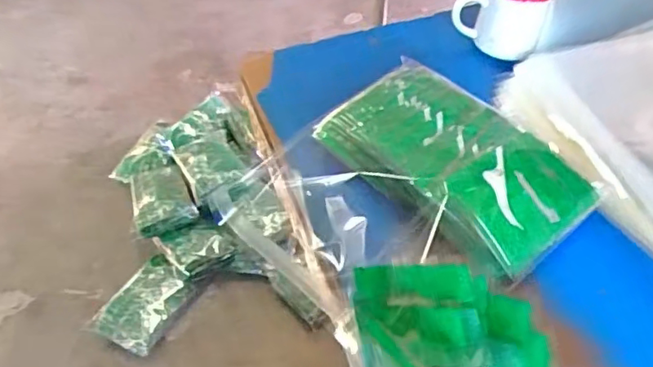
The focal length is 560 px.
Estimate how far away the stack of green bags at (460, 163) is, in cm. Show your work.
Edge pixels: (363, 90), (557, 243)
Actual size ≈ 25.9 cm
Apparent size = √((557 - 363)² + (243 - 90)²) = 247 px
Distance from the camera = focal length · actual size / apparent size = 560 · 25.9 / 247 = 58.7 cm
